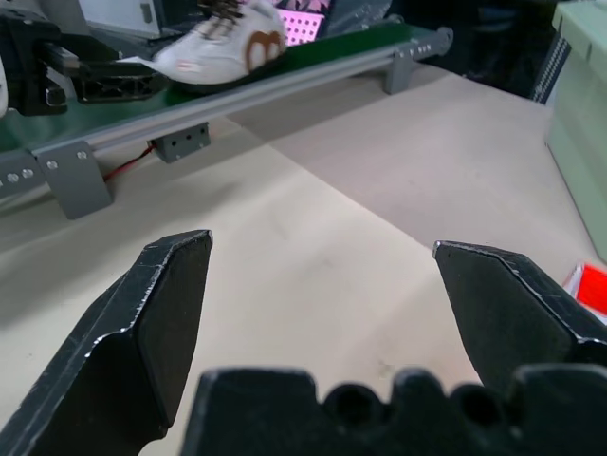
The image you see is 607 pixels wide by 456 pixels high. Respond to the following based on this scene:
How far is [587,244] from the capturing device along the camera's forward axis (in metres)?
0.305

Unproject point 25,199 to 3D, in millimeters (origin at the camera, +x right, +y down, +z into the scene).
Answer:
(-263, -24, 360)

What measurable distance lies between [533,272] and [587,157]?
33.0cm

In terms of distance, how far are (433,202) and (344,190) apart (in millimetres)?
85

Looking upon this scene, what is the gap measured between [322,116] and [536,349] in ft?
1.505

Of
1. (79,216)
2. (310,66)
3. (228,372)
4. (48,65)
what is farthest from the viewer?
(310,66)

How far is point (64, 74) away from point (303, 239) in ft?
0.676

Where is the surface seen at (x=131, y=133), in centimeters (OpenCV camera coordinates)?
(-15.3, -8.4, 34.3)

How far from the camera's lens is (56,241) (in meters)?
0.317

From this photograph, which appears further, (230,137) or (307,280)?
(230,137)

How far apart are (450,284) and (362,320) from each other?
163 millimetres

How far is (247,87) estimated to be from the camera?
414 millimetres

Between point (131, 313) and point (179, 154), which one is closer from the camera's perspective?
point (131, 313)

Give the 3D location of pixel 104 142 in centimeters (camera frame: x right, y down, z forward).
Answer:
(-17.1, -7.2, 33.1)

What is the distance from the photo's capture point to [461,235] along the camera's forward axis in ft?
1.049

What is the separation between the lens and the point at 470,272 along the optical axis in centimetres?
8.7

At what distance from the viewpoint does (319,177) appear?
39.3 cm

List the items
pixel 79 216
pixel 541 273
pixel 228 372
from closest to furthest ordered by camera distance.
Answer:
pixel 228 372 → pixel 541 273 → pixel 79 216

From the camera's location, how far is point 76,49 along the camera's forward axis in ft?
0.913

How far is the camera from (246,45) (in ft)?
1.326

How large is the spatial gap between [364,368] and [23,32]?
29.9 cm

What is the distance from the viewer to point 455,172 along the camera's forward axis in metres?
0.394
